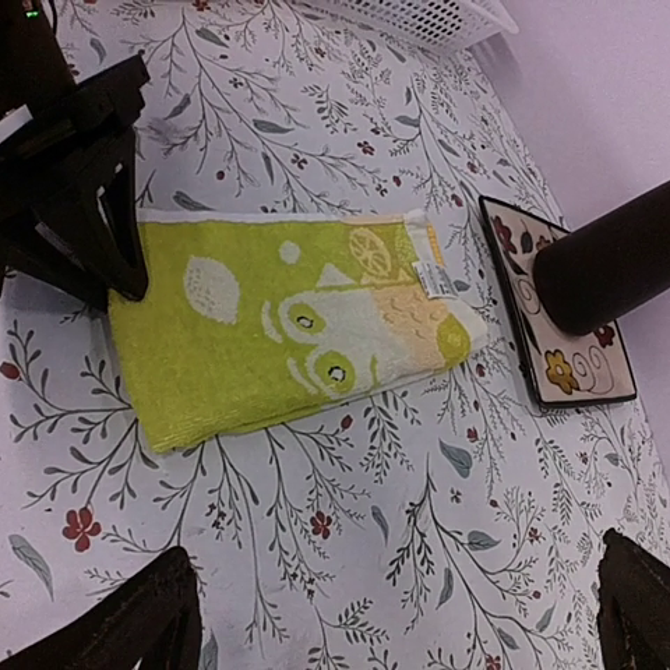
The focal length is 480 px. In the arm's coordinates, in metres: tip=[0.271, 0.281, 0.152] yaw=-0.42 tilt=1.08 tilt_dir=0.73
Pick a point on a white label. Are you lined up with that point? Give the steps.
White label: at (433, 275)
Where the gripper would land if lowered straight down: (212, 564)
Offset right in the picture ≈ 0.126 m
Offset up in the picture ≈ 0.199 m
Picture right, in the arm's axes = (cos(yaw), sin(yaw)) = (cos(-0.42), sin(-0.42)) = (0.913, -0.408)
Picture up, in the arm's axes = (-sin(yaw), cos(yaw)) = (0.408, 0.913)
Move = offset right × picture right + offset up × picture up = 0.126 × (0.913, -0.408) + 0.199 × (0.408, 0.913) = (0.196, 0.130) m
Goal = tip + move = (0.271, 0.281) + (0.196, 0.130) = (0.467, 0.411) m
Length of the move = √(0.196² + 0.130²) = 0.235 m
Lined up (within 0.02 m)? 0.235 ≥ 0.02, so no
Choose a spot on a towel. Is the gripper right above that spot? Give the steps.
Towel: at (274, 320)
Where the gripper would land if lowered straight down: (212, 564)
Offset right in the picture ≈ 0.016 m
Offset up in the picture ≈ 0.129 m
Picture right, in the arm's axes = (cos(yaw), sin(yaw)) = (cos(-0.42), sin(-0.42)) = (0.913, -0.408)
Picture up, in the arm's axes = (-sin(yaw), cos(yaw)) = (0.408, 0.913)
Move = offset right × picture right + offset up × picture up = 0.016 × (0.913, -0.408) + 0.129 × (0.408, 0.913) = (0.067, 0.111) m
Goal = tip + move = (0.271, 0.281) + (0.067, 0.111) = (0.338, 0.392) m
Length of the move = √(0.067² + 0.111²) = 0.130 m
Lined up (within 0.02 m)? 0.130 ≥ 0.02, so no
